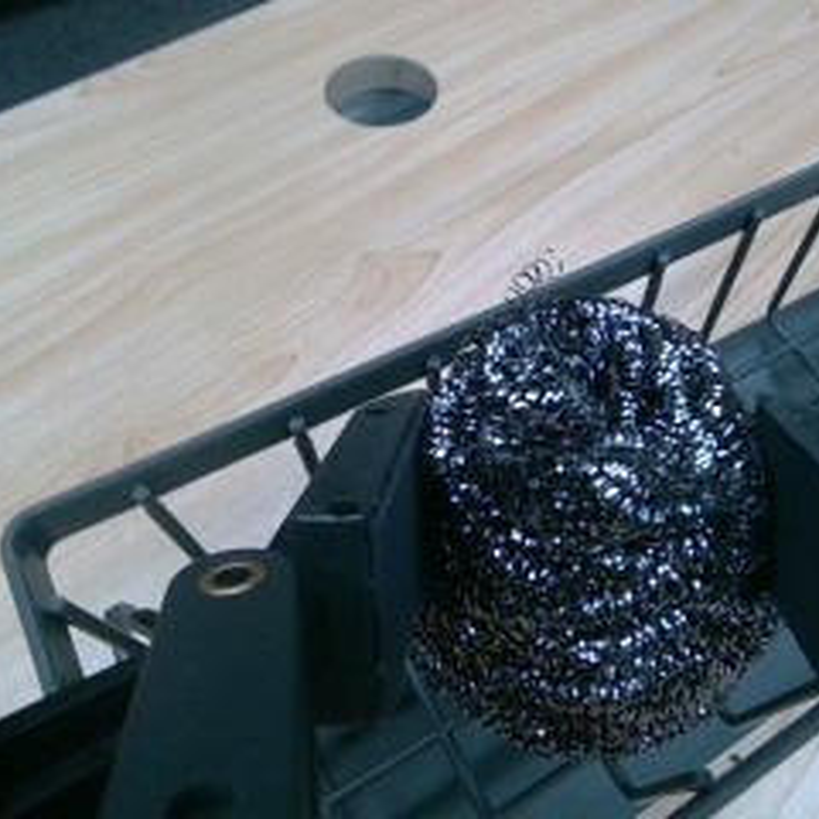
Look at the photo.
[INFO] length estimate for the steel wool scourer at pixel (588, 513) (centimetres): 6
